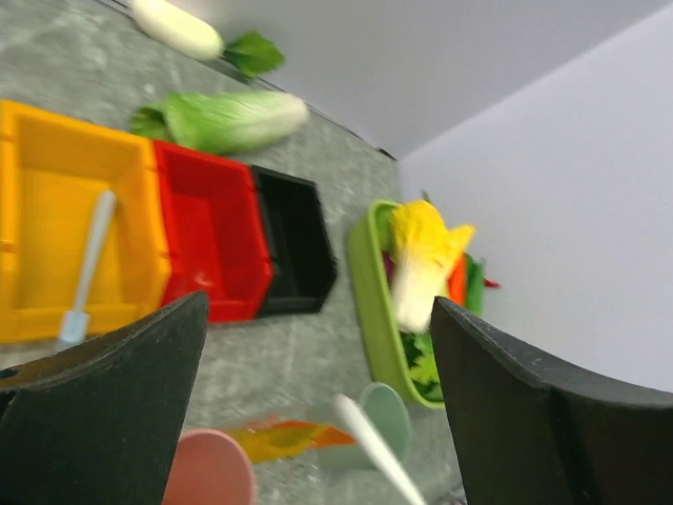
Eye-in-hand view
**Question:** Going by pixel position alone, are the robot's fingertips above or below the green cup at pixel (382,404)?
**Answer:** above

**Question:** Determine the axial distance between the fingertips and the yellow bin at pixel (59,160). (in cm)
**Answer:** ~22.5 cm

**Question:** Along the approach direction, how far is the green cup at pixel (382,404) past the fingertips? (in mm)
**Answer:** ~88 mm

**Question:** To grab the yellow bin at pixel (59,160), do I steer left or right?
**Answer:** left

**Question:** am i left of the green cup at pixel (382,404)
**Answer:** yes

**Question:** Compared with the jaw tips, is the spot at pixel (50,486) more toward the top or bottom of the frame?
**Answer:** bottom

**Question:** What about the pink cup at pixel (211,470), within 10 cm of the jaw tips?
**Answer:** no

